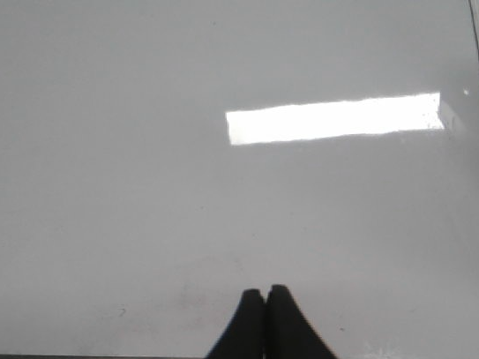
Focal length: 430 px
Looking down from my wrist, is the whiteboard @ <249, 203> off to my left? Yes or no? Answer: yes
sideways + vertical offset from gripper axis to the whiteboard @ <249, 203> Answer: 0.011m left, then 0.024m down
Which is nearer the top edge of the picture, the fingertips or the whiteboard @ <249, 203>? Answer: the whiteboard @ <249, 203>
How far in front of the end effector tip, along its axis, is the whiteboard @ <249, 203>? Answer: about 0.154m
